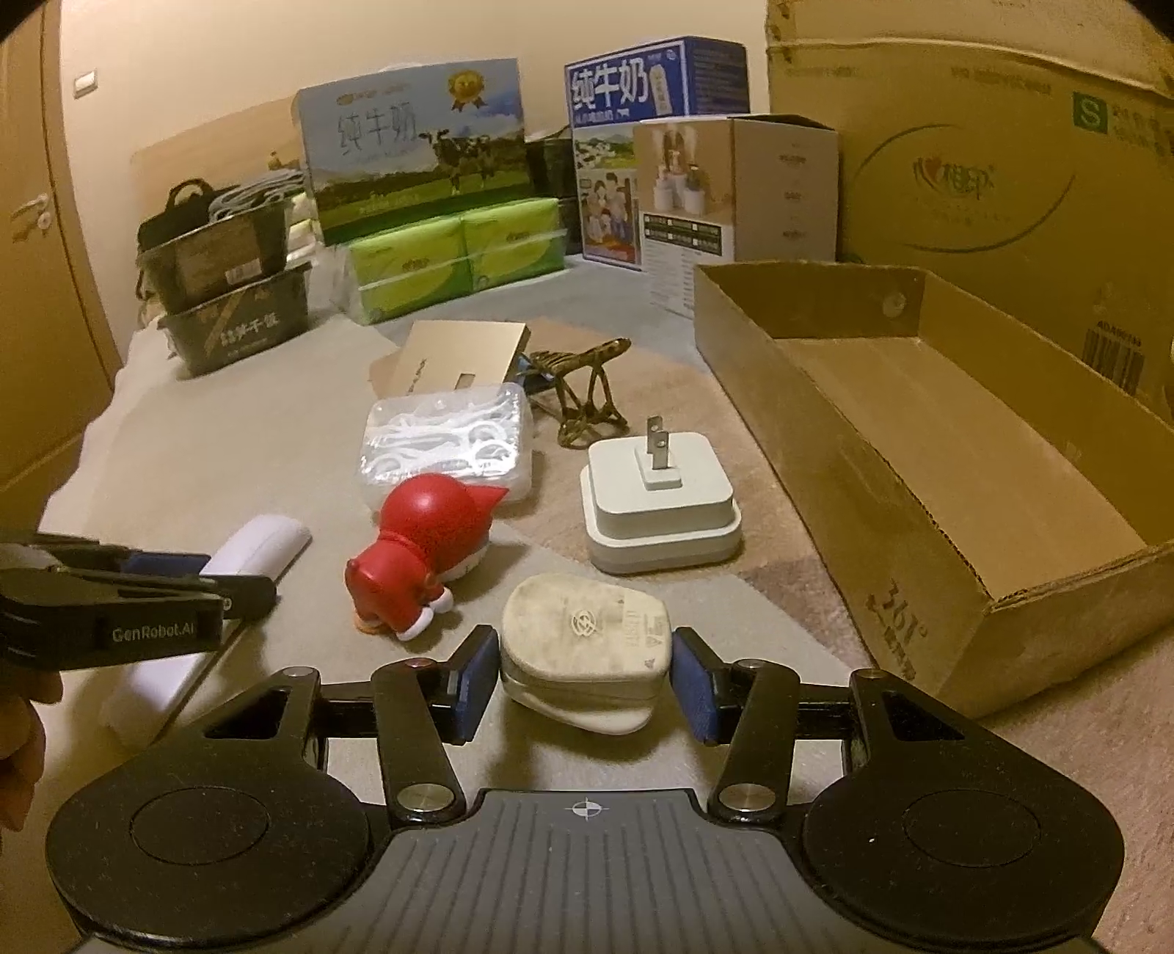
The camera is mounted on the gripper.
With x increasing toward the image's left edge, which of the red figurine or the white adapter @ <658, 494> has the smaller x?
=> the white adapter
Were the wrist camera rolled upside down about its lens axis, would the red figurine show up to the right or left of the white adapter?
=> right
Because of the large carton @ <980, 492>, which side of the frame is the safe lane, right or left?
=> left
